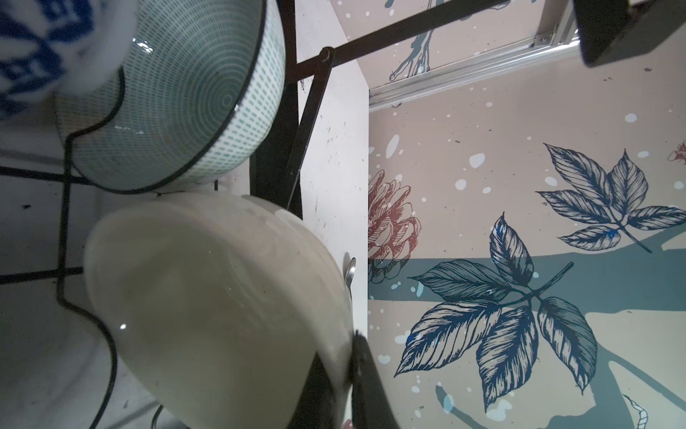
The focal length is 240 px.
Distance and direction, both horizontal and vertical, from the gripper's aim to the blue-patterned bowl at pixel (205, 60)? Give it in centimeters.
7.2cm left, then 9.7cm up.
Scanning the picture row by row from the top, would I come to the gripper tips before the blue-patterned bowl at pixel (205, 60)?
No.
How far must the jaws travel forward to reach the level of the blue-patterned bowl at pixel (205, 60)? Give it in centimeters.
About 9.2cm.
